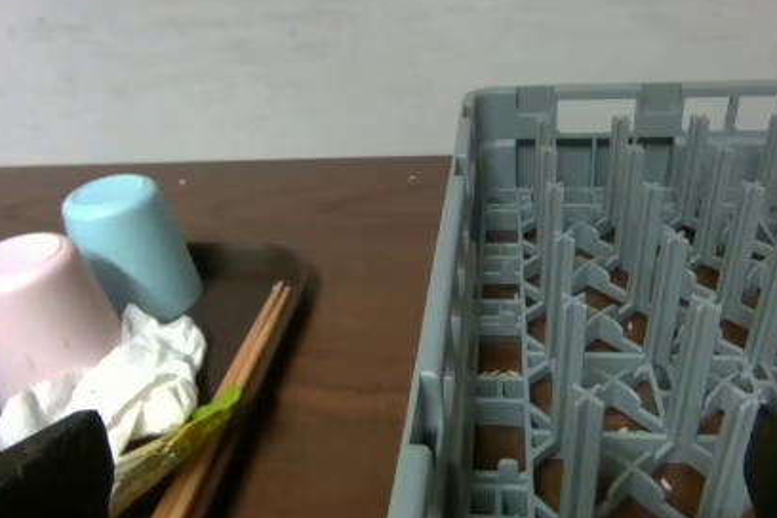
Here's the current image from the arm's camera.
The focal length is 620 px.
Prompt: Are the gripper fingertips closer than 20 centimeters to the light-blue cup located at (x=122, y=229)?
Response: No

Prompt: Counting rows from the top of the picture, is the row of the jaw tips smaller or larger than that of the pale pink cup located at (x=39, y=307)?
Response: The row number is larger for the jaw tips.

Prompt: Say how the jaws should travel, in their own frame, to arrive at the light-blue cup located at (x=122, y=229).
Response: Move 18.8 centimeters to the left, 7.9 centimeters down and 26.4 centimeters forward.

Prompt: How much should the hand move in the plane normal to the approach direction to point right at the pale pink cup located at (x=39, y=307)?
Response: The sideways and vertical offset from the gripper's axis to the pale pink cup located at (x=39, y=307) is 19.8 centimeters to the left and 8.9 centimeters down.

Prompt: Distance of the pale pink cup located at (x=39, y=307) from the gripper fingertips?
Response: Close to 28.9 centimeters.

